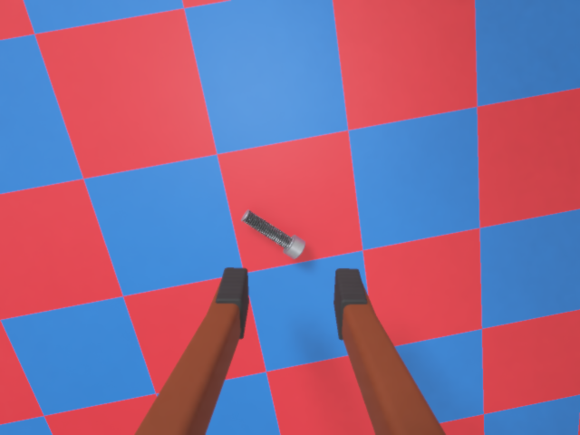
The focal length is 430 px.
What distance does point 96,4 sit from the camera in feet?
0.507

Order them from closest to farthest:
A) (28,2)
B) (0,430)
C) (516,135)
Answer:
(28,2) < (516,135) < (0,430)

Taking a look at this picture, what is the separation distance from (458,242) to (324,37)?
0.352 ft

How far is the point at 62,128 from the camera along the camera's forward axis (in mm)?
167

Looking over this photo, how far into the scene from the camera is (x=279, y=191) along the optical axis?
183 millimetres

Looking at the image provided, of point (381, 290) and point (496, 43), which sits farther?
point (381, 290)

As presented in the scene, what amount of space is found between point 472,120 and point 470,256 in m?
0.063

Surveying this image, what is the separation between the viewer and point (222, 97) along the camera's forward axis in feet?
0.553

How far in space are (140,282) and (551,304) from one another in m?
0.197

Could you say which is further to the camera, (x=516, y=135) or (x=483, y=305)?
(x=483, y=305)

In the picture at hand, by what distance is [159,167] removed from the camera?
17.5cm

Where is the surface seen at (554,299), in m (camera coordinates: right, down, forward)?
(0.130, 0.040, 0.213)

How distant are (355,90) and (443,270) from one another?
0.093 meters

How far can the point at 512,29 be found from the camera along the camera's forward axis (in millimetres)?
170

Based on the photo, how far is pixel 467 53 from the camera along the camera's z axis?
0.562 feet

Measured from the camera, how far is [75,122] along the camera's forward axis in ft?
0.547

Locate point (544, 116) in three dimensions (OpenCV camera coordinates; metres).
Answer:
(0.107, -0.043, 0.182)
